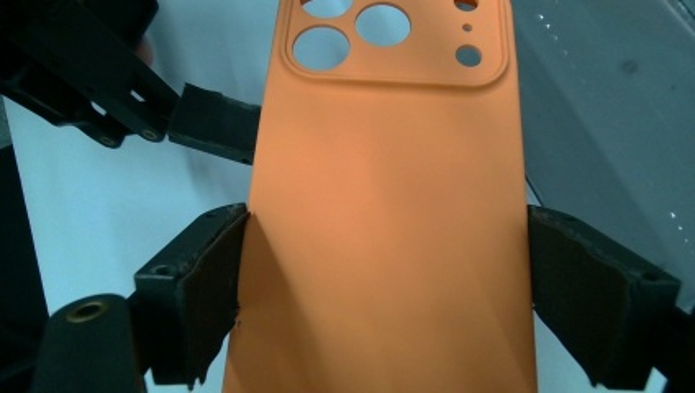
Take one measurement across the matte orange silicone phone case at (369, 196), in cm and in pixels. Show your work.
True span ≈ 6.8 cm
Edges: (251, 196), (523, 196)
Span in the image = 523 - 251 = 272 px
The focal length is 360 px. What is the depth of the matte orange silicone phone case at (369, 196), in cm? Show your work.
Distance from the camera = focal length · true span / span in the image = 360 · 6.8 / 272 = 9.0 cm
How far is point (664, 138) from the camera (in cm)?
17.6
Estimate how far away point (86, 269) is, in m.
0.171
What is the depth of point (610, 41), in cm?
19.1
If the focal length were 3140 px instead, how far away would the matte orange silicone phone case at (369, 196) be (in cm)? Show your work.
Distance from the camera = focal length · true span / span in the image = 3140 · 6.8 / 272 = 78.5 cm
